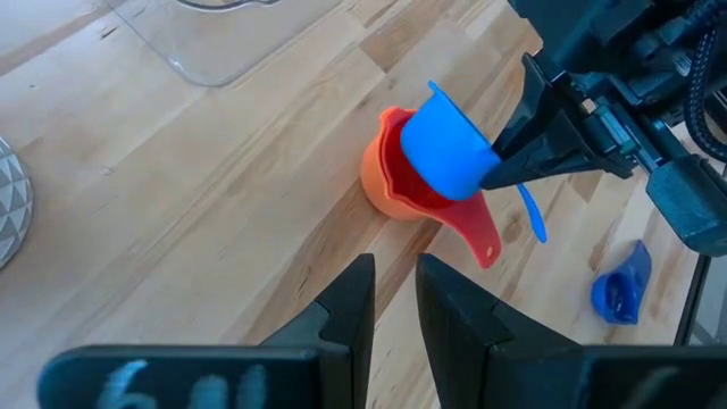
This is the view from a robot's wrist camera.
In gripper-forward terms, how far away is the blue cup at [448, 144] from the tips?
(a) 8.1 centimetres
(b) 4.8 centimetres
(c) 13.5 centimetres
(c)
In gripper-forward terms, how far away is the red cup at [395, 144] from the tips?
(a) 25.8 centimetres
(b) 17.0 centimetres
(b)
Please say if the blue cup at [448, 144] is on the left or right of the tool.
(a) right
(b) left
(a)
